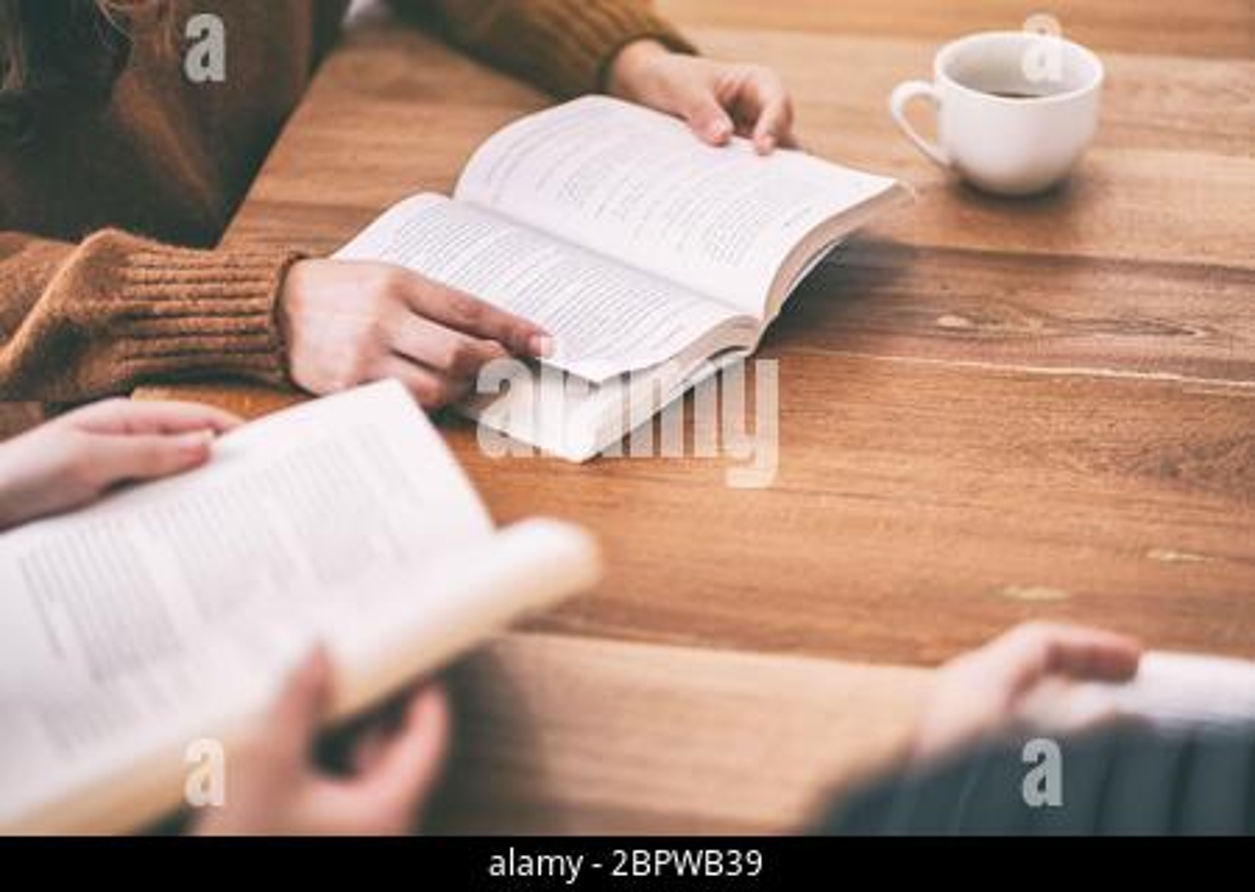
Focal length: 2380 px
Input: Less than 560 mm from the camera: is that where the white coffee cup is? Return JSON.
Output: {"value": false}
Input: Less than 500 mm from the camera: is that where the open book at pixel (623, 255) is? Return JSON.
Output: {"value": false}
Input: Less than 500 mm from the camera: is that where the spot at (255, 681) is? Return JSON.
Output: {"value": false}
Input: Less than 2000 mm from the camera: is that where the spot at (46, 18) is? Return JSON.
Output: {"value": true}
